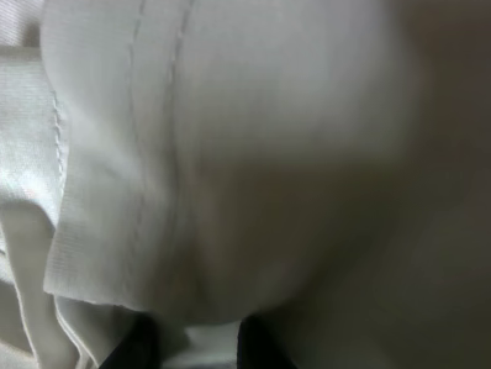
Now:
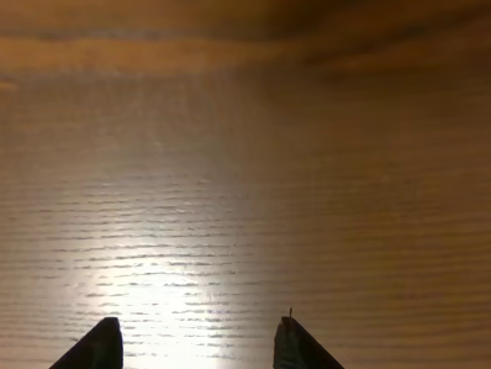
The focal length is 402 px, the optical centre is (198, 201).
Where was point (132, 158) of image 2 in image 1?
out of view
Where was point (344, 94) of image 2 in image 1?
out of view
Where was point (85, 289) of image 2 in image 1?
out of view
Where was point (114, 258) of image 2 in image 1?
out of view
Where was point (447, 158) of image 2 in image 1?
out of view
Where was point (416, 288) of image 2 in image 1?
out of view
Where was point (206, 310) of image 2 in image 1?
out of view
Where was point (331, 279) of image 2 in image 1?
out of view
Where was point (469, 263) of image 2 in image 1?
out of view
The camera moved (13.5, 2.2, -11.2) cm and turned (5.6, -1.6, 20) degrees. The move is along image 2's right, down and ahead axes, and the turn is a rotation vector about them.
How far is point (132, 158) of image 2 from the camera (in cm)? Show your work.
In image 1: out of view, so can't triangulate
Estimated depth ≈ 19.3 cm
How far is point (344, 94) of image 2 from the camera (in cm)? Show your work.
In image 1: out of view, so can't triangulate
Estimated depth ≈ 17.7 cm
